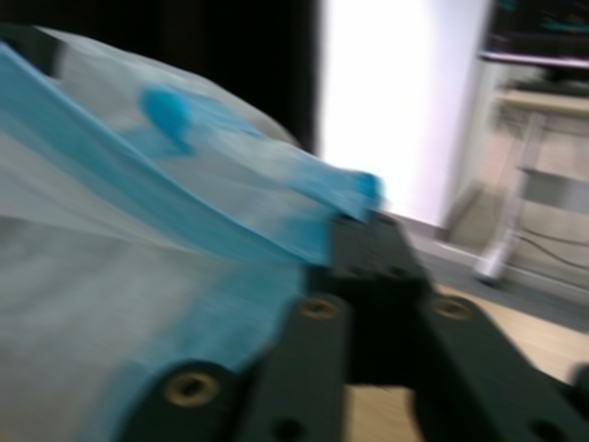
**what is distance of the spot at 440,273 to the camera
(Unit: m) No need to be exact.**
1.7 metres

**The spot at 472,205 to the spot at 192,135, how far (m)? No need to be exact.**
2.3 metres

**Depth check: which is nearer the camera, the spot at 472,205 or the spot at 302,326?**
the spot at 302,326

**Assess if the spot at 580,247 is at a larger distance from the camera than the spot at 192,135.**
yep

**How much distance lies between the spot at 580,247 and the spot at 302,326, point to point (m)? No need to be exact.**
2.3 metres

